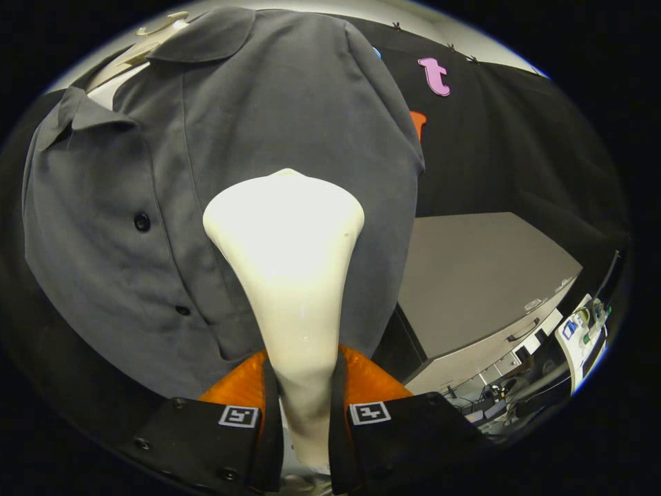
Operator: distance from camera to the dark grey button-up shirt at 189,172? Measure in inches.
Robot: 5.2 inches
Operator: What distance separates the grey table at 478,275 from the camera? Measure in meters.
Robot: 0.302 meters
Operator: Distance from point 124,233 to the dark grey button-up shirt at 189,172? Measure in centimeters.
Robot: 8.2 centimeters
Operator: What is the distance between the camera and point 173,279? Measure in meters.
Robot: 0.158 meters
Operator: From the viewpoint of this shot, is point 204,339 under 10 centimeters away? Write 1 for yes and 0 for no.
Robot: 0
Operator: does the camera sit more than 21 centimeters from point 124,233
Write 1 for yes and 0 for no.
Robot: 0
